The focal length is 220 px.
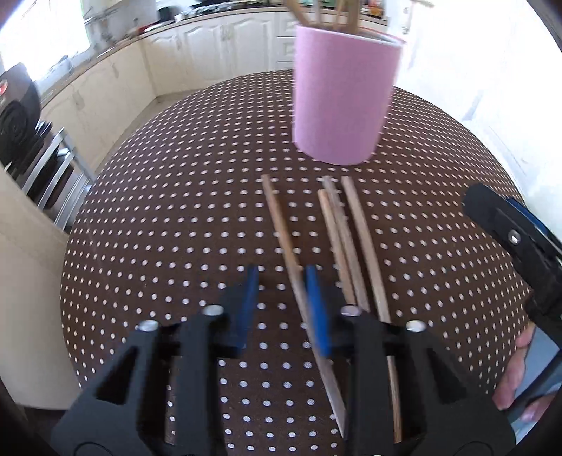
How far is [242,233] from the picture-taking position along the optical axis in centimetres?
14.7

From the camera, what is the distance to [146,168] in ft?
0.599

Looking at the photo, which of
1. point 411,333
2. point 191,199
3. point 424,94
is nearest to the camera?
point 411,333

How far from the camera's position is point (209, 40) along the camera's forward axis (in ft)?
3.945

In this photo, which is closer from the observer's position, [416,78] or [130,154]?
[130,154]

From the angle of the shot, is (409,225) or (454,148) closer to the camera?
(409,225)

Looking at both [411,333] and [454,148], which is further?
[454,148]

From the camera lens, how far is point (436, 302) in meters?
0.113

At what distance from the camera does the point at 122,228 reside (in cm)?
14.7

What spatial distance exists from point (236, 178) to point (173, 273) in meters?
0.089

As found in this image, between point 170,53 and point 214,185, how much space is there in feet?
6.414

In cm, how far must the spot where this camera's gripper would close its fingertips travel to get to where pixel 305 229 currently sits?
3.5

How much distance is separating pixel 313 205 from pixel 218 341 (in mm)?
115

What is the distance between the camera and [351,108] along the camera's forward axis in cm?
13.4

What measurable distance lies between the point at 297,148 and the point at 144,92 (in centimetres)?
204.9

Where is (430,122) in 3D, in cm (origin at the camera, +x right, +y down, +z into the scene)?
(21.2, -13.6, 23.8)

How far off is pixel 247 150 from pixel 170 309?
0.148 meters

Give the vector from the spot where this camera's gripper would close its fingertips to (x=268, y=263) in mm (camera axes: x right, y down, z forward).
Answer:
(-9, -5, 4)

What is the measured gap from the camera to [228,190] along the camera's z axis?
16.7 centimetres

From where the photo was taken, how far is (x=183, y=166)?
0.607 feet

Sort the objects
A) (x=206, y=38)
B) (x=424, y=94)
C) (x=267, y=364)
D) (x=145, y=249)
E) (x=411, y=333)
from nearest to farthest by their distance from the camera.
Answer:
1. (x=411, y=333)
2. (x=267, y=364)
3. (x=145, y=249)
4. (x=424, y=94)
5. (x=206, y=38)

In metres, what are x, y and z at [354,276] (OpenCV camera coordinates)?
(0.044, 0.037, 0.125)

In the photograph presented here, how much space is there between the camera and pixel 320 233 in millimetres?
145

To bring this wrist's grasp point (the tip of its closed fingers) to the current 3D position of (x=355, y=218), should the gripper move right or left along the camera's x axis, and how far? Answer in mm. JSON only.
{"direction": "right", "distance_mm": 52}

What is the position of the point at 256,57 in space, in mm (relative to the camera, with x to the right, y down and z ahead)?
(-206, -1252, 1356)

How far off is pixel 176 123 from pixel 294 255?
214mm

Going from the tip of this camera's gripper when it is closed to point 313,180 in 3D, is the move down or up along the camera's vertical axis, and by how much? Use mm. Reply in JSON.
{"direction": "up", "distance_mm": 63}
